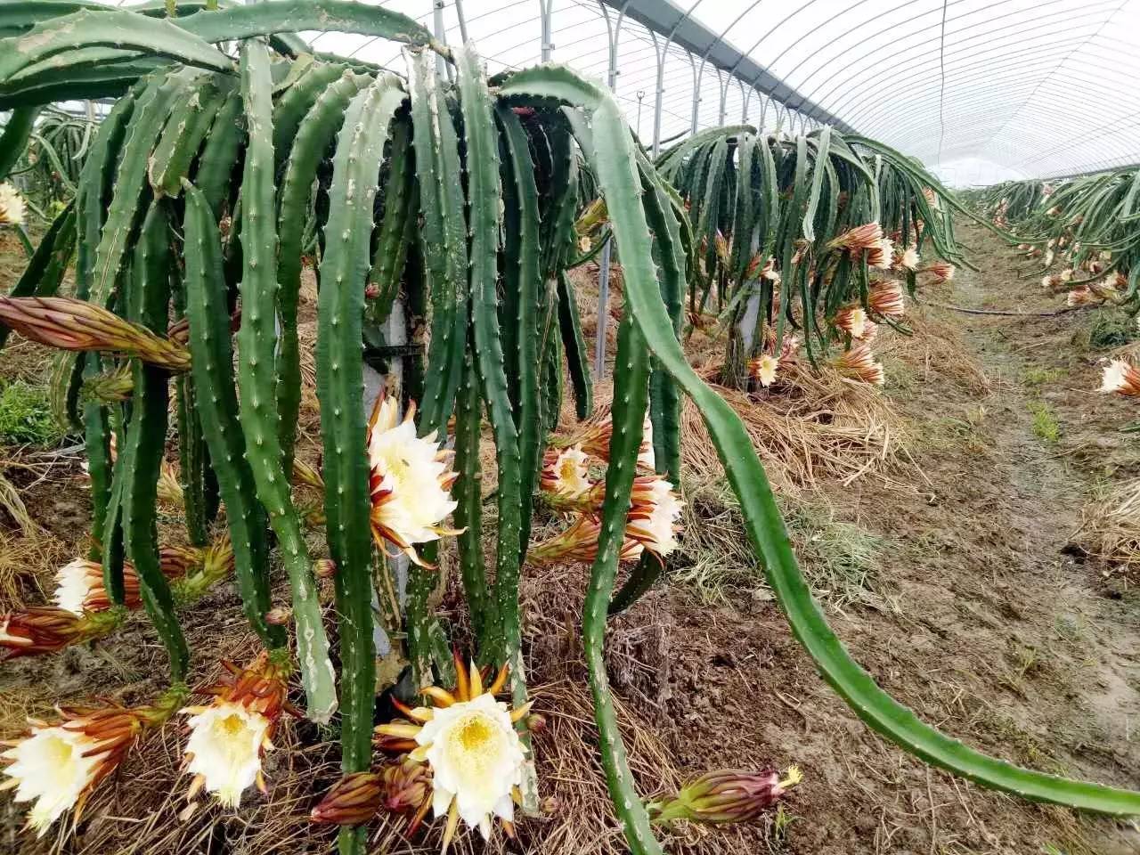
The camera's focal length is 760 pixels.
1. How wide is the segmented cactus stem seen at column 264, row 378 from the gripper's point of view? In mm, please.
Probably around 50 millimeters.
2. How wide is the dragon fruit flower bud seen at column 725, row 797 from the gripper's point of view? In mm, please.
Probably around 79 millimeters.
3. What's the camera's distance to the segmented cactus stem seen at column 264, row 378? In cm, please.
It's 104.6 centimeters away.
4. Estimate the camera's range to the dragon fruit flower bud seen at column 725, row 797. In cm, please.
115.4 centimeters, roughly.
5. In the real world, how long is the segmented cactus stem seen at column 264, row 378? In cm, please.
close to 91.2 centimeters
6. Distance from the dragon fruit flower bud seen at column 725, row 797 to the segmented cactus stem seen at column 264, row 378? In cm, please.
Looks like 91.0 centimeters.
